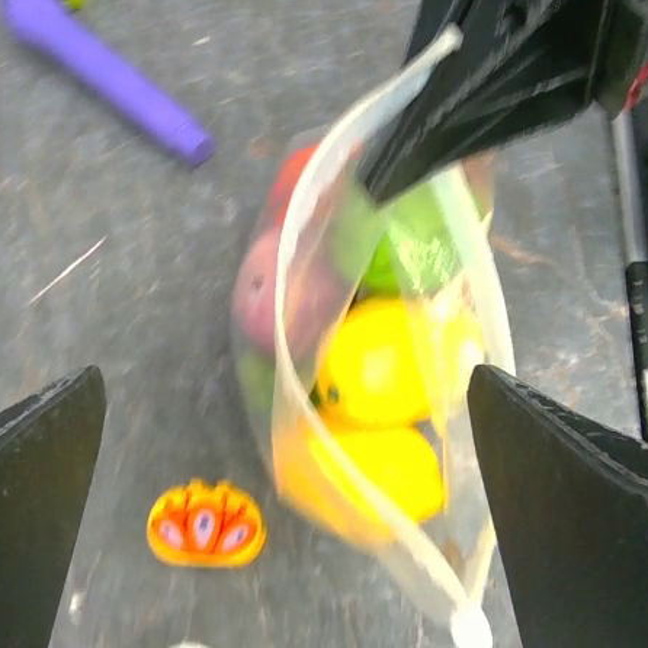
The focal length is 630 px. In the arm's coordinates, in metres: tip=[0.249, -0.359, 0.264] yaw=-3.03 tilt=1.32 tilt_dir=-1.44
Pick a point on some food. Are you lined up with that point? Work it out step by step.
Food: at (385, 371)
Spot straight below the gripper: (309, 446)
Offset right in the image ~ 0.031 m
Offset up in the image ~ 0.040 m
Image right, in the arm's axes = (cos(yaw), sin(yaw)) = (cos(-3.03), sin(-3.03)) = (-0.994, -0.111)
Image up, in the arm's axes = (-sin(yaw), cos(yaw)) = (0.111, -0.994)
Move = offset right * image right + offset up * image up = 0.031 * (-0.994, -0.111) + 0.040 * (0.111, -0.994) = (-0.026, -0.043) m
New position = tip + move = (0.249, -0.359) + (-0.026, -0.043) = (0.223, -0.402) m
Distance to move = sqrt((-0.026)**2 + (-0.043)**2) = 0.050 m
Lined up (within 0.02 m)? 0.050 >= 0.02, so no
